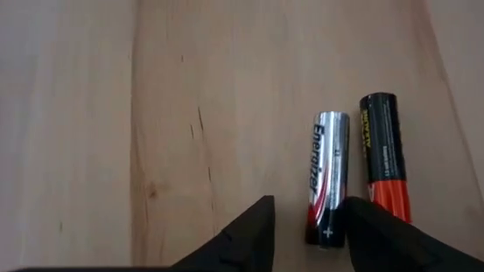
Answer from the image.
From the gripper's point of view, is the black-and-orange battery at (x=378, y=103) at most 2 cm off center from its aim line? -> No.
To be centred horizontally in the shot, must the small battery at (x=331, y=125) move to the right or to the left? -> Left.
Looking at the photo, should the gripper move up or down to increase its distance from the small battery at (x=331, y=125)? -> Down.
